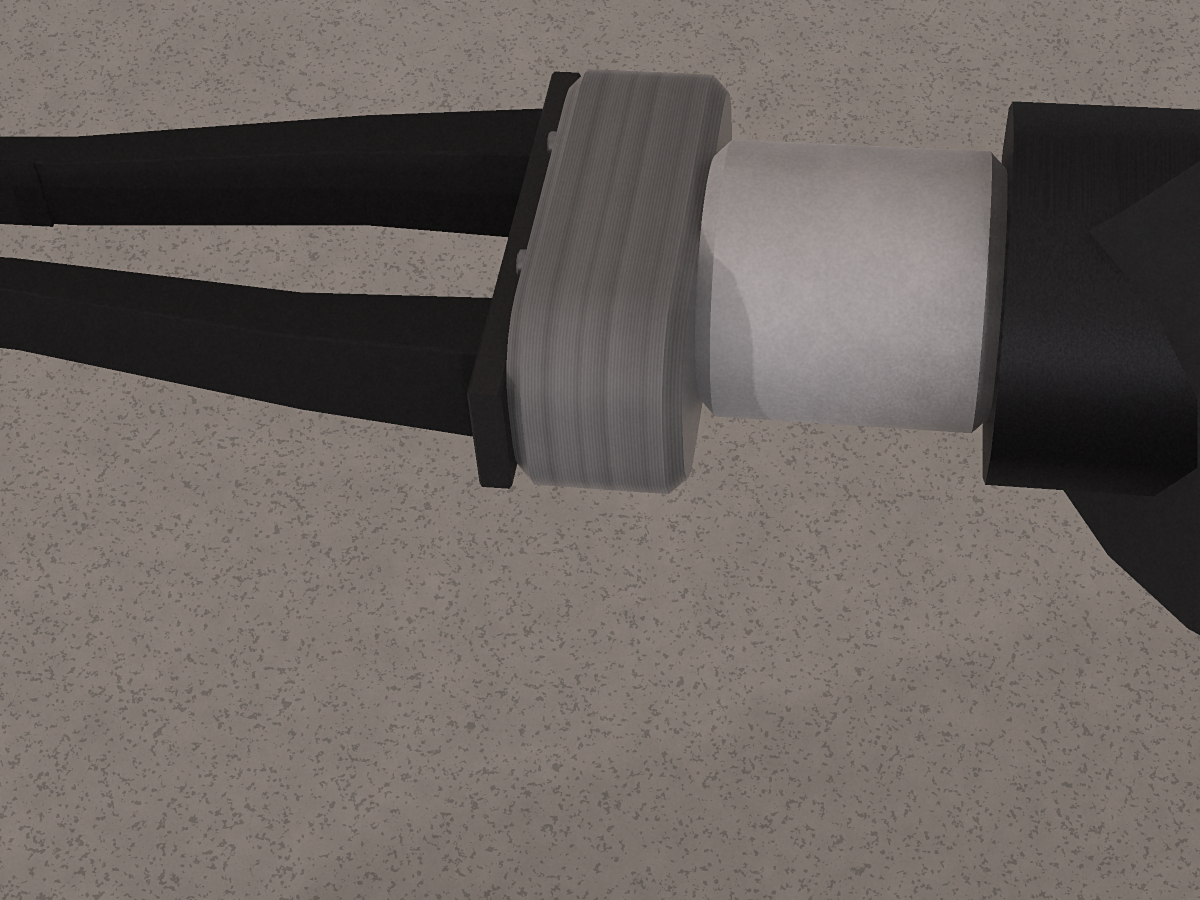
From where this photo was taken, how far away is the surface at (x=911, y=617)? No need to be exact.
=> Around 1.7 meters.
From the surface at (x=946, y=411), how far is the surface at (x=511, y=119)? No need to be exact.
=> ~0.1 meters
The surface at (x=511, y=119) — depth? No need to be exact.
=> Close to 0.4 meters.
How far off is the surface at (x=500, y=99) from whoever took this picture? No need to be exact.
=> Estimated at 2.1 meters.
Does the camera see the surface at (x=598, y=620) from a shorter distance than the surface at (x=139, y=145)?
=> No.
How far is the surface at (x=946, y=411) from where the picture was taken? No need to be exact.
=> I'd say 0.4 meters.
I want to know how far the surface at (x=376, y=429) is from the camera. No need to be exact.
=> Estimated at 1.8 meters.
